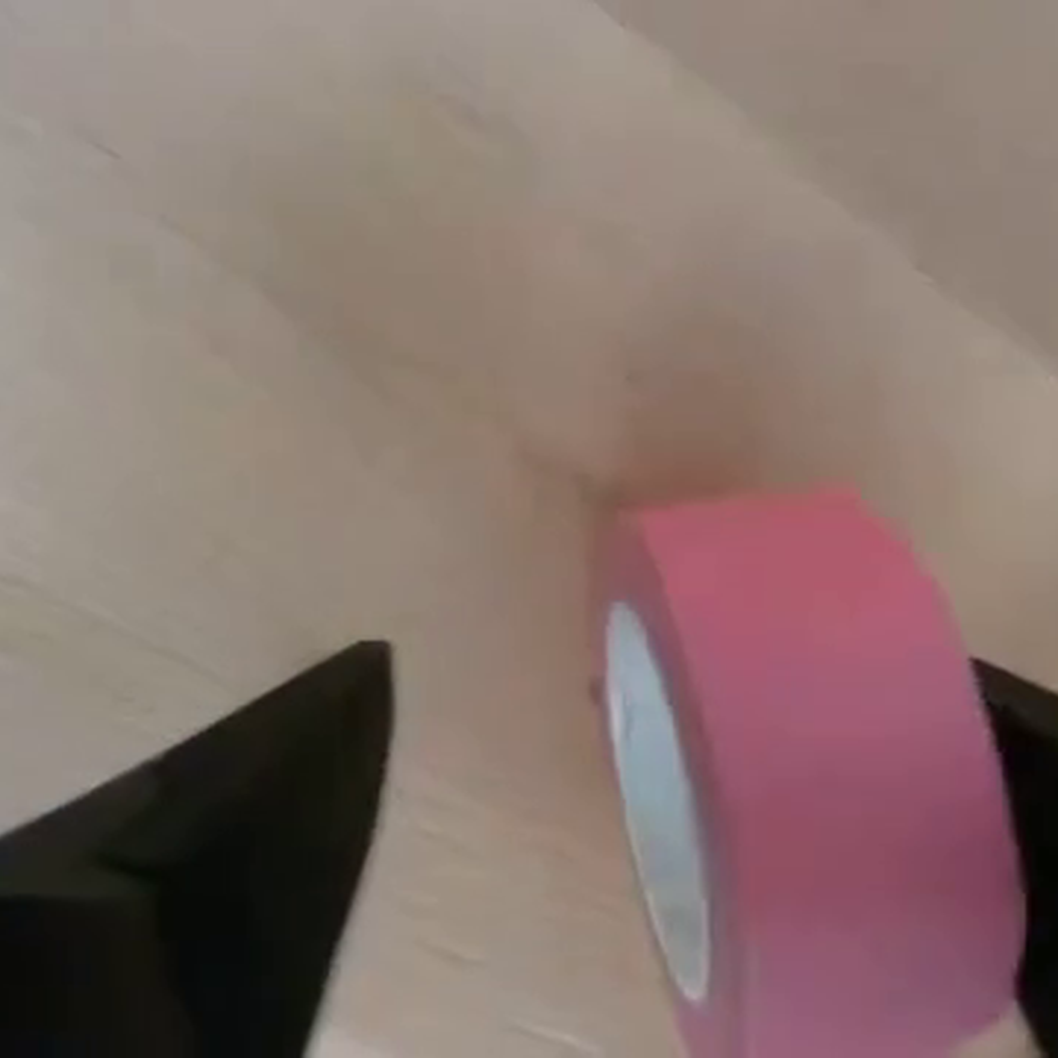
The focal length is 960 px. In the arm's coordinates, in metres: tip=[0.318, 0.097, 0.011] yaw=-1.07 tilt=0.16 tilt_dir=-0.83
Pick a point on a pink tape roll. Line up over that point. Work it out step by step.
Pink tape roll: at (818, 768)
Going straight down, the gripper lands at: (666, 690)
Error right in the picture ~ 0.003 m
Error up in the picture ~ 0.012 m, ignoring height (the point only appears below the landing spot because of the viewpoint)
Picture right, in the arm's axes = (cos(yaw), sin(yaw)) = (cos(-1.07), sin(-1.07)) = (0.480, -0.877)
Picture up, in the arm's axes = (-sin(yaw), cos(yaw)) = (0.877, 0.480)
Move = error right * picture right + error up * picture up = 0.003 * (0.480, -0.877) + 0.012 * (0.877, 0.480) = (0.012, 0.003) m
New position = tip + move = (0.318, 0.097) + (0.012, 0.003) = (0.330, 0.100) m
Distance to move = sqrt(0.012**2 + 0.003**2) = 0.012 m
Lined up before moving (within 0.02 m)? 0.012 < 0.02, so yes
